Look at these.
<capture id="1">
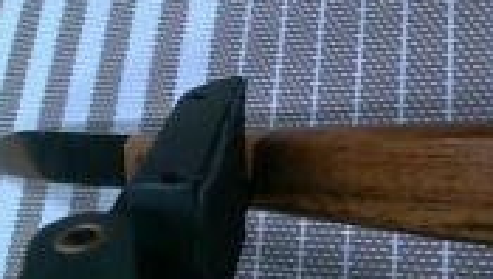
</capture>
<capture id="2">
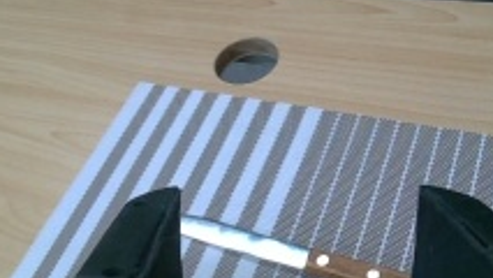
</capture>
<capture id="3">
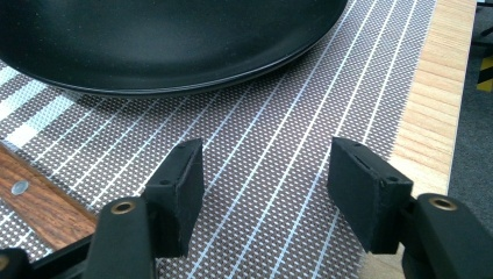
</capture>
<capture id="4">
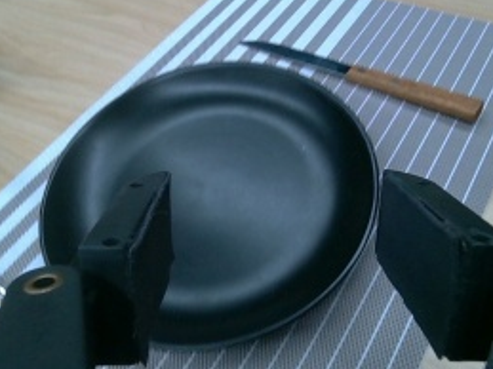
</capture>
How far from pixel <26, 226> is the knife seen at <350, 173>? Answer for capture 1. About 15.0 centimeters.
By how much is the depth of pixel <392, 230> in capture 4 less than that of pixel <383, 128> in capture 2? 22.9 centimeters.
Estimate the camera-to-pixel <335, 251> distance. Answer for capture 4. About 23.6 centimeters.
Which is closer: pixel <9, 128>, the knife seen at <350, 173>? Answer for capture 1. The knife seen at <350, 173>.
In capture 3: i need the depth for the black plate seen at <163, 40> About 15.0 centimeters.
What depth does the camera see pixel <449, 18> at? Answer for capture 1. About 15.9 centimeters.
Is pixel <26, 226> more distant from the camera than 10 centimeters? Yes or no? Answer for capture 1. Yes.
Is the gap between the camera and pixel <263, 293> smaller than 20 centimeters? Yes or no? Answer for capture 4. No.
